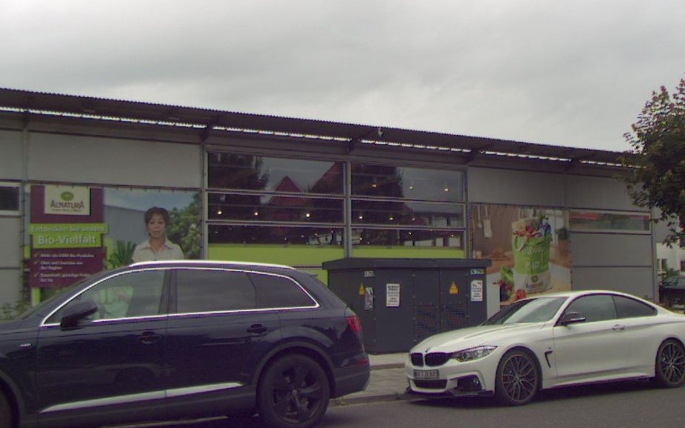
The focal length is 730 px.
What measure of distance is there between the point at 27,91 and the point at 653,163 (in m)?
15.4

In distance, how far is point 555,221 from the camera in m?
21.8

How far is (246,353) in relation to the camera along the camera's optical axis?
7160 millimetres

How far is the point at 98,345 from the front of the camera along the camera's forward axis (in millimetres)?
6550

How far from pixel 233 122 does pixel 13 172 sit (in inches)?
188

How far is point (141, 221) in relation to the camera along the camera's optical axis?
1601cm

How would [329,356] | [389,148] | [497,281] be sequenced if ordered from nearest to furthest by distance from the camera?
[329,356] → [389,148] → [497,281]

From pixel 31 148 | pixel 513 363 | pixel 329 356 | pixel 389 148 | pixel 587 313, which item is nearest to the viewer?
pixel 329 356

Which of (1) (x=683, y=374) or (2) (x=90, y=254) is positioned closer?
(1) (x=683, y=374)

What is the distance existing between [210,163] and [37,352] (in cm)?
1499

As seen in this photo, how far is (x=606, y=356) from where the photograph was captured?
958cm

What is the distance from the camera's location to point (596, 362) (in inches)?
375

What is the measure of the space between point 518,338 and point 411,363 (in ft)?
4.52

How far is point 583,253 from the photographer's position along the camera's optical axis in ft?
73.5

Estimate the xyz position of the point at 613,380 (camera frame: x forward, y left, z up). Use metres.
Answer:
(10.36, -3.88, -2.29)

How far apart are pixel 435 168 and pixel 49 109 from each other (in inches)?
481

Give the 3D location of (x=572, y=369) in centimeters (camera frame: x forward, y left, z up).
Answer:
(930, -295, -192)

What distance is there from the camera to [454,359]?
8790mm

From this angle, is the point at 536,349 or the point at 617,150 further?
the point at 617,150

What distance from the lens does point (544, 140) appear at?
2003cm

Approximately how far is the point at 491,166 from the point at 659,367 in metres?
11.3

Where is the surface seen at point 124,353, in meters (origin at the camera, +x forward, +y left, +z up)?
(6.63, 1.98, -1.22)

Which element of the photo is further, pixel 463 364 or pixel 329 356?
pixel 463 364
